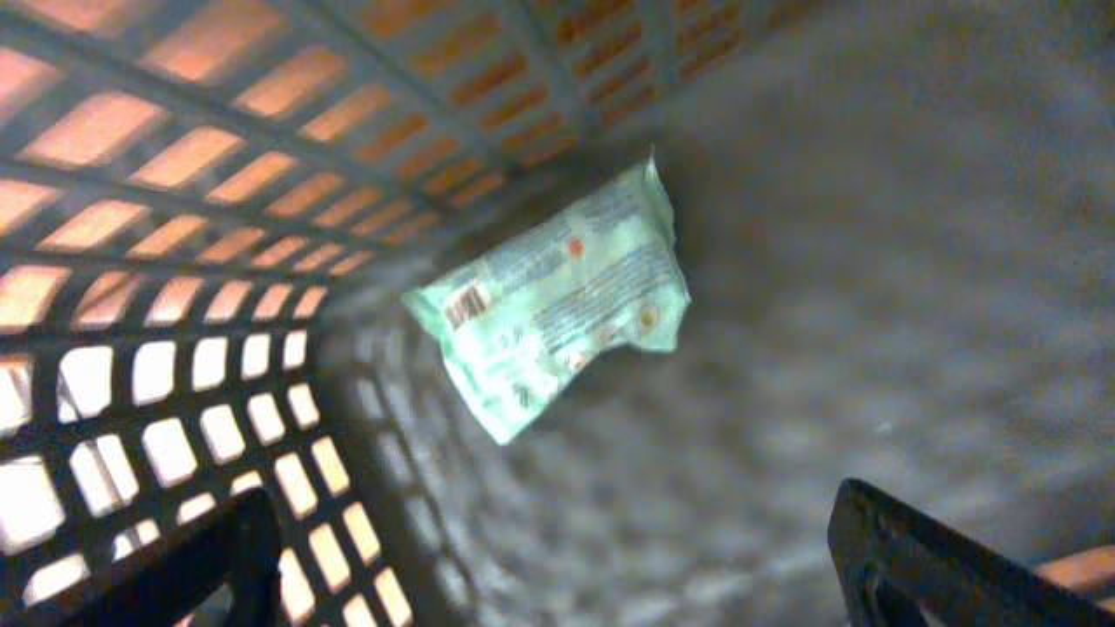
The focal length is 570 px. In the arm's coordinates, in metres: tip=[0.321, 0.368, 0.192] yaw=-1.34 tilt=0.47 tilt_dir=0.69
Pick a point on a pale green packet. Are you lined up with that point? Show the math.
Pale green packet: at (575, 289)
Where the gripper would land: (638, 376)
Error right in the image ≈ -0.023 m
Error up in the image ≈ 0.038 m
Image right, in the arm's axes = (cos(yaw), sin(yaw)) = (cos(-1.34), sin(-1.34)) = (0.229, -0.973)
Image up, in the arm's axes = (-sin(yaw), cos(yaw)) = (0.973, 0.229)
Move = error right · image right + error up · image up = -0.023 · (0.229, -0.973) + 0.038 · (0.973, 0.229) = (0.032, 0.031) m
Target = tip + move = (0.321, 0.368) + (0.032, 0.031) = (0.353, 0.399) m
Distance to move = √(0.032² + 0.031²) = 0.045 m
Lined up (within 0.02 m)? 0.045 ≥ 0.02, so no
